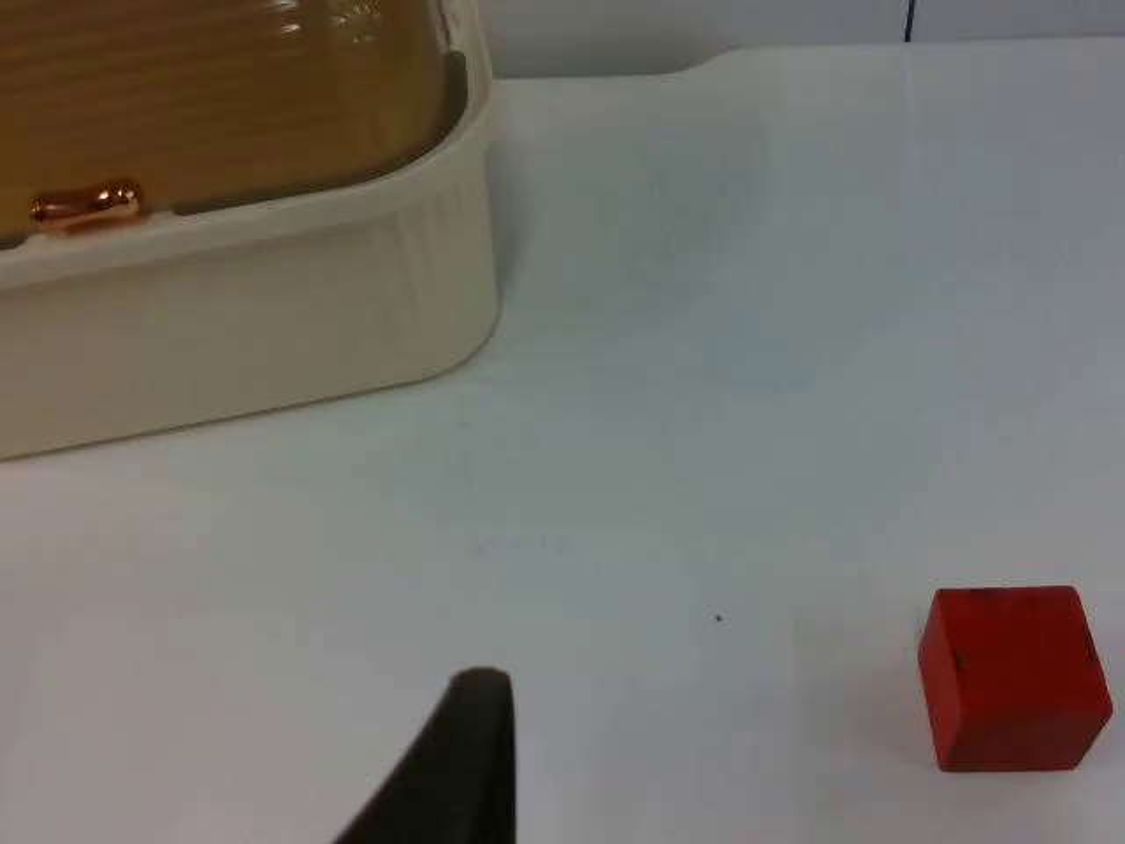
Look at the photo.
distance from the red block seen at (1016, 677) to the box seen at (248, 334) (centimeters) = 35.4
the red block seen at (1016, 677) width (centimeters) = 6.5
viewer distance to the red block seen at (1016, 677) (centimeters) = 36.7
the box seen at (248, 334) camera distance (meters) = 0.500
